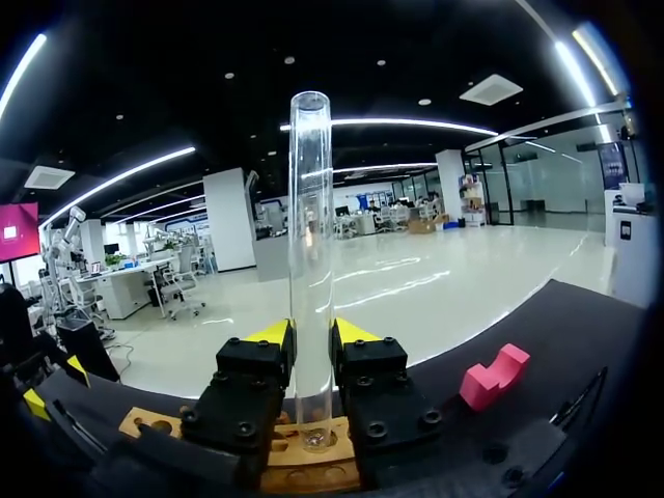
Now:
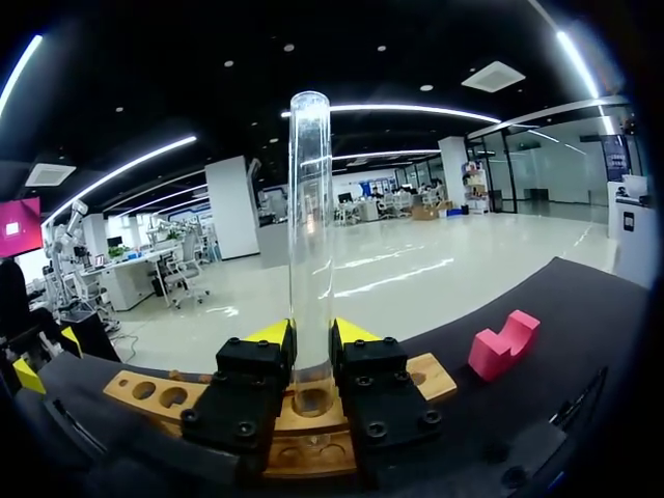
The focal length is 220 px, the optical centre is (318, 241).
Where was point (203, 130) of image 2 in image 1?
[202, 141]
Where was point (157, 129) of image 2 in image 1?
[156, 138]
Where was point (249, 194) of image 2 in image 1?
[246, 206]
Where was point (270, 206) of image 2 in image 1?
[267, 219]
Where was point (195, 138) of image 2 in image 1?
[194, 148]
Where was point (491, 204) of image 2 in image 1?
[487, 217]
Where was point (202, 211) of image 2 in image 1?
[199, 221]
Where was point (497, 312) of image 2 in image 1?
[489, 345]
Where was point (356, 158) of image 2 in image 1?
[354, 171]
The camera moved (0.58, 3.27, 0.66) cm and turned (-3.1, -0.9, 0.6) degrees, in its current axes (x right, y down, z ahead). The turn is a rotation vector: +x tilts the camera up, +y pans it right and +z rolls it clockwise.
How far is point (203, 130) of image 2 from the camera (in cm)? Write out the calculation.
In image 1: (202, 141)
Lens distortion: too large to triangulate
Depth by eye ≈ 300.2 cm
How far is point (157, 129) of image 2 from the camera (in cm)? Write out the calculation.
In image 1: (156, 138)
Lens distortion: too large to triangulate
Depth by eye ≈ 241.2 cm
